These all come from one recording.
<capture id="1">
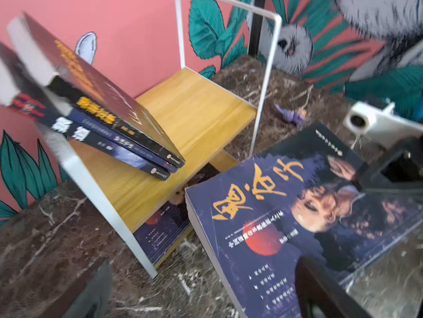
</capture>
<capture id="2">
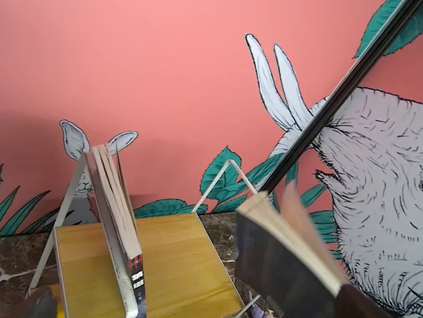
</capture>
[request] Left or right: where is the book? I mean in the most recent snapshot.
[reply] left
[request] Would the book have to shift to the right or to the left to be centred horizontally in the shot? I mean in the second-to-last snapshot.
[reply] left
